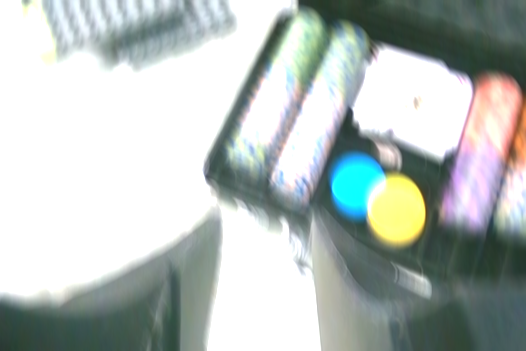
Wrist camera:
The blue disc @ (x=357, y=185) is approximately 37 mm in width.
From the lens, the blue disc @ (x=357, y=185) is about 357 mm away.
